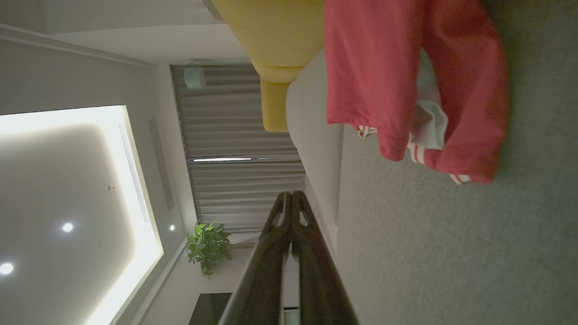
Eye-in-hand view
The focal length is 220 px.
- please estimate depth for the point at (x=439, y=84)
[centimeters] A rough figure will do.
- Approx. 13 centimetres
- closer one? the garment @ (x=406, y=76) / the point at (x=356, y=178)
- The garment @ (x=406, y=76)
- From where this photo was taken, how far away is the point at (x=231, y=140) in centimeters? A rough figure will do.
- Approx. 370 centimetres
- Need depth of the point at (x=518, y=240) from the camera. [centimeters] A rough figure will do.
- Approx. 10 centimetres
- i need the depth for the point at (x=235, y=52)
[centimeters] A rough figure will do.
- Approx. 249 centimetres
